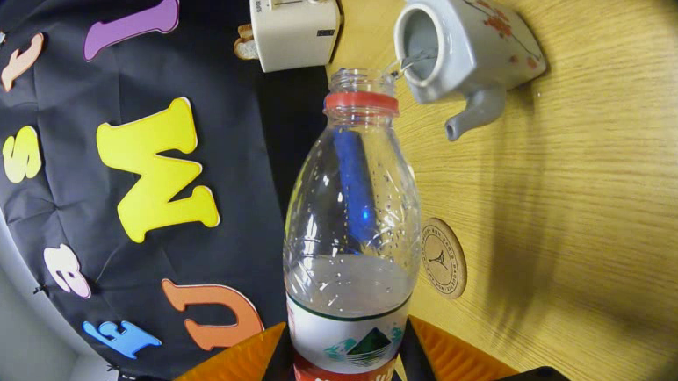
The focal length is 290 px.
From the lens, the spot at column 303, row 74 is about 57.9cm away.
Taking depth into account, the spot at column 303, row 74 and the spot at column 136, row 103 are 41.8cm apart.
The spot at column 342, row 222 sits 9.4cm from the camera.
